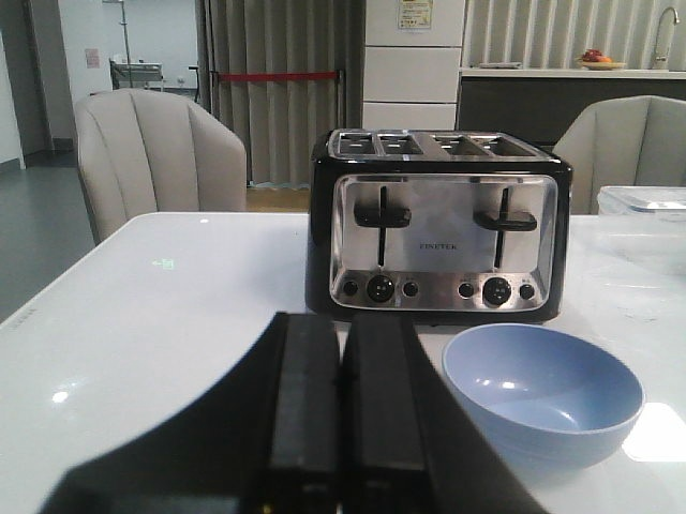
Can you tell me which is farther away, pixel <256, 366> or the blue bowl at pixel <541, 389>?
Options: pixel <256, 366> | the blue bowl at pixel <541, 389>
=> the blue bowl at pixel <541, 389>
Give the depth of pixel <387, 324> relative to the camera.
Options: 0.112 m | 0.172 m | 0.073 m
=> 0.112 m
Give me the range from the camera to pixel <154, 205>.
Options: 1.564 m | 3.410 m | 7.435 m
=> 1.564 m
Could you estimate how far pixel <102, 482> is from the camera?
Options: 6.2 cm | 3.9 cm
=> 6.2 cm
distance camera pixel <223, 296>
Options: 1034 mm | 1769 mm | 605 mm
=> 605 mm
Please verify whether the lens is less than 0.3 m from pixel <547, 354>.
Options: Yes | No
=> No
